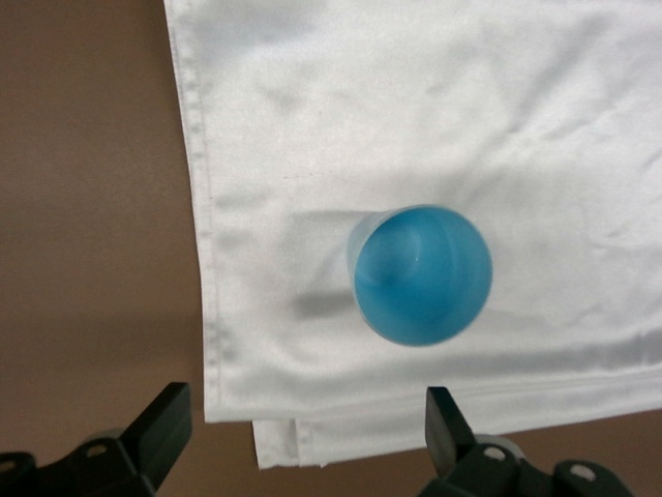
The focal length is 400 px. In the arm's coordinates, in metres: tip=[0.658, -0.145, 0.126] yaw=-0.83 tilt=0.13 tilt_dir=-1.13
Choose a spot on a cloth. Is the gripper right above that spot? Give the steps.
Cloth: pixel (434, 103)
Where the gripper would land: (298, 319)
Offset right in the picture: about 0.098 m
Offset up in the picture: about 0.149 m
Picture right, in the arm's axes = (cos(yaw), sin(yaw)) = (cos(-0.83), sin(-0.83)) = (0.675, -0.738)
Picture up, in the arm's axes = (-sin(yaw), cos(yaw)) = (0.738, 0.675)
Move = offset right * picture right + offset up * picture up = 0.098 * (0.675, -0.738) + 0.149 * (0.738, 0.675) = (0.176, 0.028) m
Target = tip + move = (0.658, -0.145) + (0.176, 0.028) = (0.834, -0.117) m
Distance to move = sqrt(0.176^2 + 0.028^2) = 0.178 m
Lined up (within 0.02 m)? 0.178 >= 0.02, so no
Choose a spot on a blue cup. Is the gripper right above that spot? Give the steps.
Blue cup: pixel (421, 273)
Where the gripper would land: (298, 319)
Offset right in the picture: about 0.087 m
Offset up in the picture: about 0.030 m
Picture right, in the arm's axes = (cos(yaw), sin(yaw)) = (cos(-0.83), sin(-0.83)) = (0.675, -0.738)
Picture up, in the arm's axes = (-sin(yaw), cos(yaw)) = (0.738, 0.675)
Move = offset right * picture right + offset up * picture up = 0.087 * (0.675, -0.738) + 0.030 * (0.738, 0.675) = (0.081, -0.044) m
Target = tip + move = (0.658, -0.145) + (0.081, -0.044) = (0.739, -0.189) m
Distance to move = sqrt(0.081^2 + (-0.044)^2) = 0.092 m
Lined up (within 0.02 m)? 0.092 >= 0.02, so no
